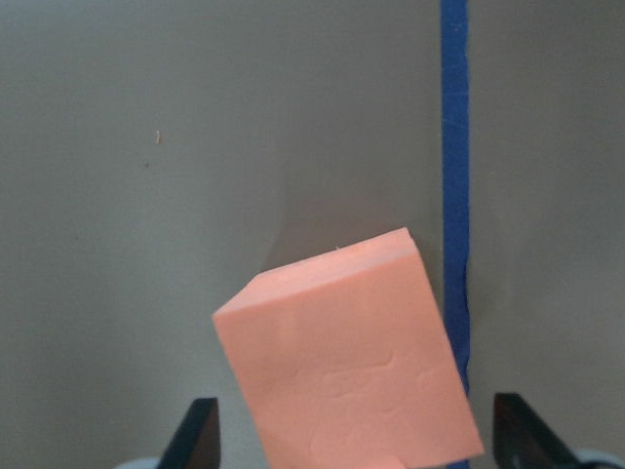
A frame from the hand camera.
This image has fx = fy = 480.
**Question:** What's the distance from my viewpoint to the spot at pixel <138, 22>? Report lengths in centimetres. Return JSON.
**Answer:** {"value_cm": 18.7}

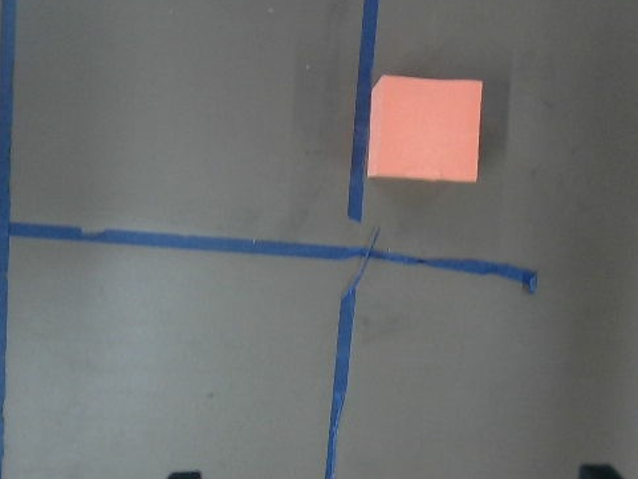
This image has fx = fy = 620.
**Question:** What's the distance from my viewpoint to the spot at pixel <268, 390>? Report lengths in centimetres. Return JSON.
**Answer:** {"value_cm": 44.7}

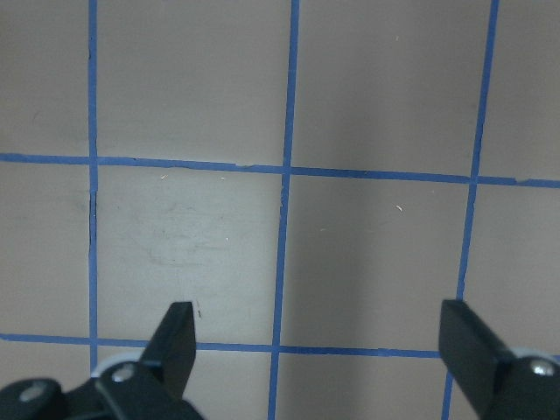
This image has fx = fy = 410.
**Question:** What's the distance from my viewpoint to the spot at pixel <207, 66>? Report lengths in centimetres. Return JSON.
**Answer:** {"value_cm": 49.6}

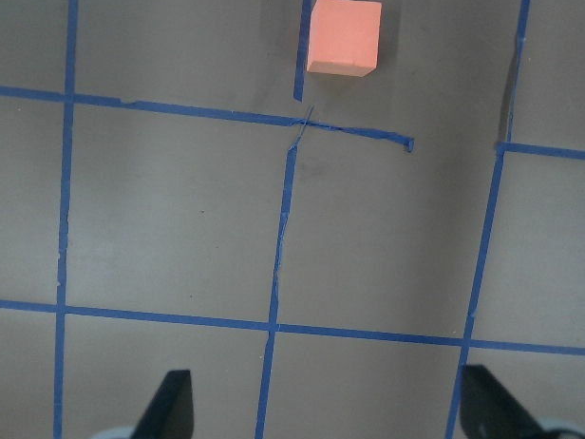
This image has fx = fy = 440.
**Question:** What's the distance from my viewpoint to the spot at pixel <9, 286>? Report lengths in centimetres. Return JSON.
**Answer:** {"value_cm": 50.0}

